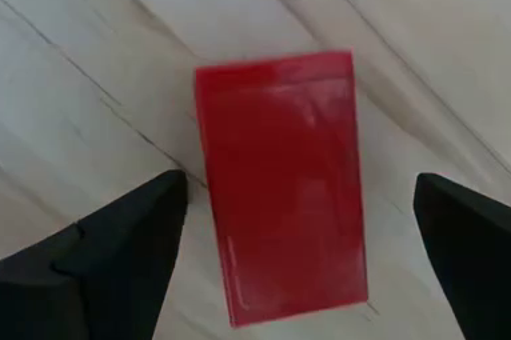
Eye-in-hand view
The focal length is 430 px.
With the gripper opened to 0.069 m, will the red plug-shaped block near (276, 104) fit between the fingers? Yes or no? Yes
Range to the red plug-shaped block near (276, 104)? Approximately 0.098 m
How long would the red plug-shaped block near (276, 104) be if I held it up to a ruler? Approximately 0.063 m
